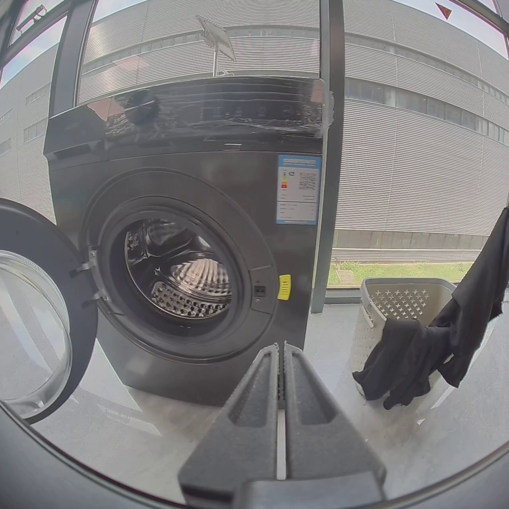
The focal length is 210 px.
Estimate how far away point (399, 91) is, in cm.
76.2
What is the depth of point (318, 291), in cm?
96.2
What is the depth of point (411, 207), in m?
0.952
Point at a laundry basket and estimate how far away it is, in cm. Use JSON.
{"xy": [386, 298], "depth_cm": 67.8}
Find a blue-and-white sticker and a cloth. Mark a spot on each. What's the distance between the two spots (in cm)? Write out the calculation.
Blue-and-white sticker: pixel (299, 173), depth ≈ 30.8 cm
Cloth: pixel (410, 351), depth ≈ 40.7 cm
Gap in the image plane ≈ 47.6 cm
Depth gap = 40.7 − 30.8 = 9.9 cm
Straight-line distance = √(gap in the image plane² + depth gap²) = √(47.6² + 9.9²) = 48.6 cm
